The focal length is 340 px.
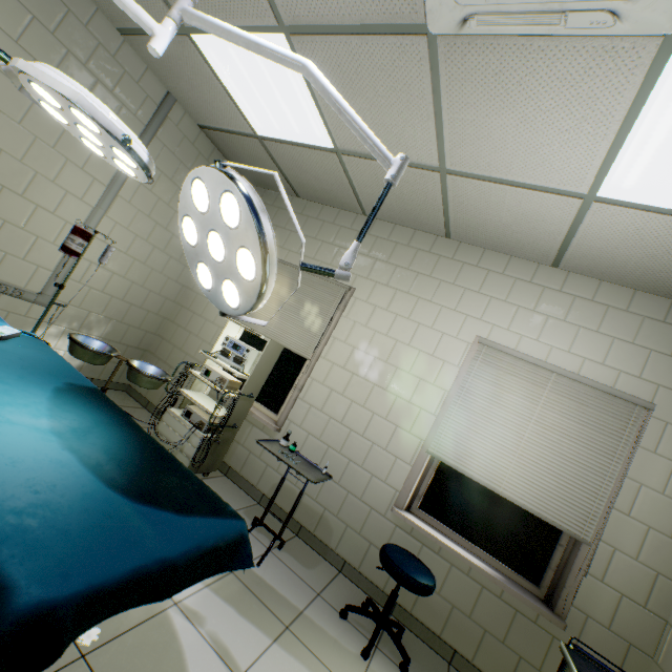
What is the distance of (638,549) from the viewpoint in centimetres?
236

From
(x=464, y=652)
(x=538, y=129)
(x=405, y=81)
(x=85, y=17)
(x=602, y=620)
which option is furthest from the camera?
(x=85, y=17)

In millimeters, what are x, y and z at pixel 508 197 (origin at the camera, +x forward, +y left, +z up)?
(2529, -1300, 1039)

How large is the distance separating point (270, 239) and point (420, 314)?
2402 millimetres

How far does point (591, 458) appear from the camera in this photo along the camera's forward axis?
2562 millimetres

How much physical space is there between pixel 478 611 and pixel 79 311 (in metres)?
4.67

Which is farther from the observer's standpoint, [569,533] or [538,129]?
[569,533]

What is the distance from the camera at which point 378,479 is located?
308 cm

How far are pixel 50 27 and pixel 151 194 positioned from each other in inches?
55.9

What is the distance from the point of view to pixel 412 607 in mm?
2723

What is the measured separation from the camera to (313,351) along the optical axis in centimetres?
364

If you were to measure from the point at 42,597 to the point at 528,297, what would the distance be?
347 cm

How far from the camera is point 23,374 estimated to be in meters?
1.46

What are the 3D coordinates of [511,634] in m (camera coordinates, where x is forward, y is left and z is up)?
(2.47, -1.29, -2.19)

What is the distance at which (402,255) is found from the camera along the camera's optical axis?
3635mm

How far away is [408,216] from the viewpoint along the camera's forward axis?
3.46 m

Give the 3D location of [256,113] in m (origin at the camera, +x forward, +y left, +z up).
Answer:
(3.11, 0.73, 2.06)

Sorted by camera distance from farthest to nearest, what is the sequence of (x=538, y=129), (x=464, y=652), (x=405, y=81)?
(x=464, y=652)
(x=405, y=81)
(x=538, y=129)

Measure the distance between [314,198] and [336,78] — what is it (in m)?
1.89

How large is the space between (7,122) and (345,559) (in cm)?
458

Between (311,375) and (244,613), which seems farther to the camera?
(311,375)

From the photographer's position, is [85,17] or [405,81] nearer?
[405,81]

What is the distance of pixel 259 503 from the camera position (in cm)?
339
